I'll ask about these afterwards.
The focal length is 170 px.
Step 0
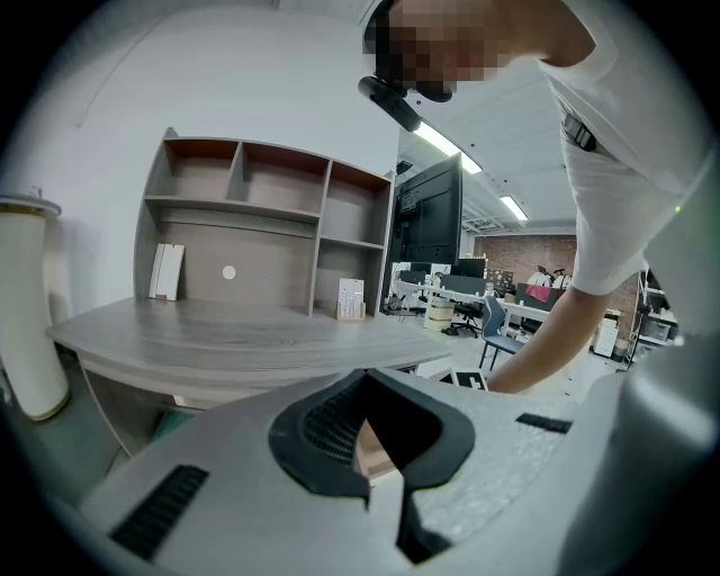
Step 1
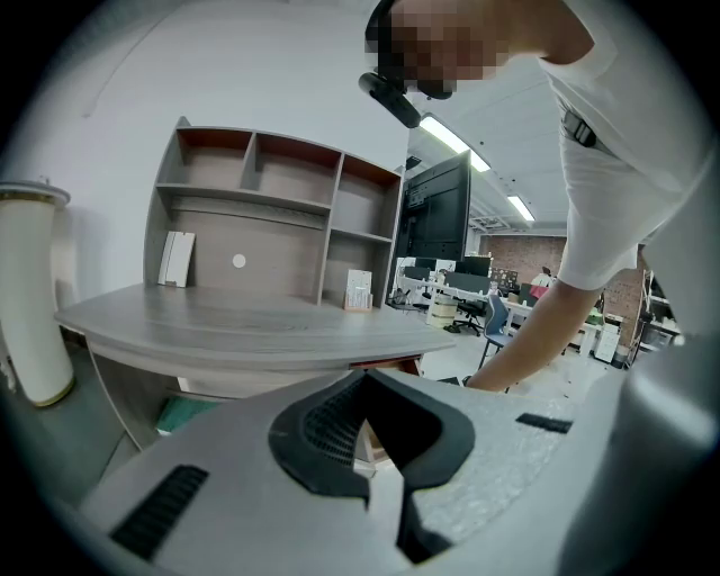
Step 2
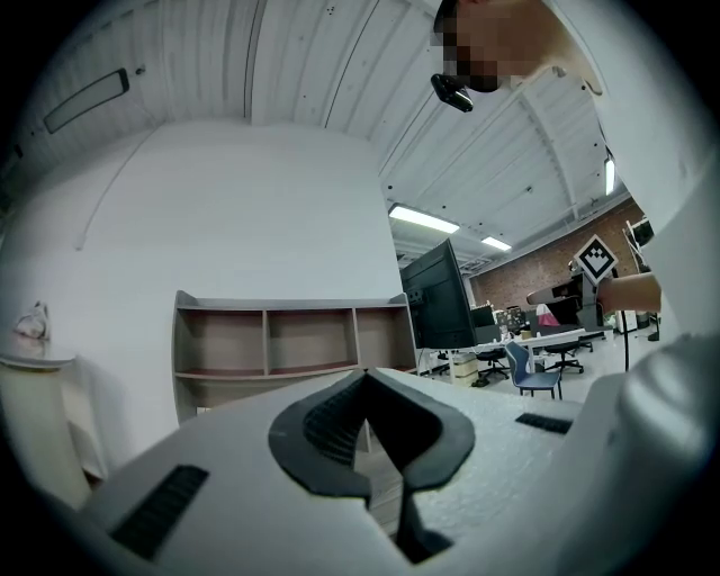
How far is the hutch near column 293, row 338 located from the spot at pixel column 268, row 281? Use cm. 25.1 centimetres
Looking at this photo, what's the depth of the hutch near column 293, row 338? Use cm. 62.8 centimetres
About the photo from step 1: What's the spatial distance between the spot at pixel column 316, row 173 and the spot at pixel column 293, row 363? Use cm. 68.7 centimetres
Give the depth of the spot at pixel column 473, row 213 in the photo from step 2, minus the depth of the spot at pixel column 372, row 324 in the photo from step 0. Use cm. 201.4 centimetres
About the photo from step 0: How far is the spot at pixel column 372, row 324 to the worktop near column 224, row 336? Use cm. 42.8 centimetres
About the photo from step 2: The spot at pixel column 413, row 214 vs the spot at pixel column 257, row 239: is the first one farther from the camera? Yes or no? yes
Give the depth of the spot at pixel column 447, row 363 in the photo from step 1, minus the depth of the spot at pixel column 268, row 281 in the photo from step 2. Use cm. 103.6 centimetres
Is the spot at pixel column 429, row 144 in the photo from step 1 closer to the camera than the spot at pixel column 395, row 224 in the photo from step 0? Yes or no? no
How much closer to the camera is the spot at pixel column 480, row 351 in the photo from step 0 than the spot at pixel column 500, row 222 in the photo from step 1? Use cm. 157.3 centimetres
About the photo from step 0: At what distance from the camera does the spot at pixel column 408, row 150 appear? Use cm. 216.2 centimetres
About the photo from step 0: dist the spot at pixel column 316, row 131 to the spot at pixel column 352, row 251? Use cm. 56.3 centimetres
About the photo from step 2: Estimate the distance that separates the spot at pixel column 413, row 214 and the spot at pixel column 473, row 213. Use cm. 159.6 centimetres
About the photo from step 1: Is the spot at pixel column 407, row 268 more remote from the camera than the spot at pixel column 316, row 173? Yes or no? yes
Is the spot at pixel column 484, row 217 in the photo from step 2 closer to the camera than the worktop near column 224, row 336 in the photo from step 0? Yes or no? no
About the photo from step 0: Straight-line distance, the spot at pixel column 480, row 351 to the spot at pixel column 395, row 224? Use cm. 221.7 centimetres
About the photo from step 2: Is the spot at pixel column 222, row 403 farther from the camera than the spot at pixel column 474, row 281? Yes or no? no
